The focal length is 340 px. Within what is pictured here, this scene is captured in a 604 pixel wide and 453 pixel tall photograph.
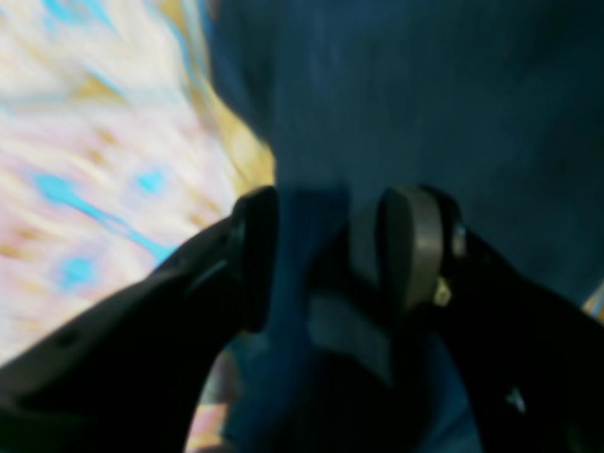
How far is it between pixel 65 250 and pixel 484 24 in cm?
18.8

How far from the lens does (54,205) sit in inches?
5.19

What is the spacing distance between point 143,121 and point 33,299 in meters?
0.07

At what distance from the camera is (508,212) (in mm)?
143

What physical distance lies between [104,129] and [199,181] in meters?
0.04

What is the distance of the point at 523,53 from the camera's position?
143mm

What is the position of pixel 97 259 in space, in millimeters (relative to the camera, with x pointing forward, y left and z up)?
(133, 73, -12)

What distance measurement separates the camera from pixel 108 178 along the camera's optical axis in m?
0.13

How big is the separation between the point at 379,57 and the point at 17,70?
131 millimetres

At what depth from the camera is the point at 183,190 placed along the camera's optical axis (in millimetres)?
136

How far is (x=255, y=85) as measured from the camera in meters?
0.14

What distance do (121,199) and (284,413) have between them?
0.10m

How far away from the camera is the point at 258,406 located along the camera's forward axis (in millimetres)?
140

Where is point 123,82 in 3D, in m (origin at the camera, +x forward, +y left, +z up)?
(0.135, 0.065, 0.053)

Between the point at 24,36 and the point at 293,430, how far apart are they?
178mm

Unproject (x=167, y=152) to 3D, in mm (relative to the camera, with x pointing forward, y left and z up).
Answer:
(136, 50, 28)

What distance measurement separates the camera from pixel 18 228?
0.13m

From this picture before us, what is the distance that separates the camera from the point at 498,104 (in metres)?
0.14
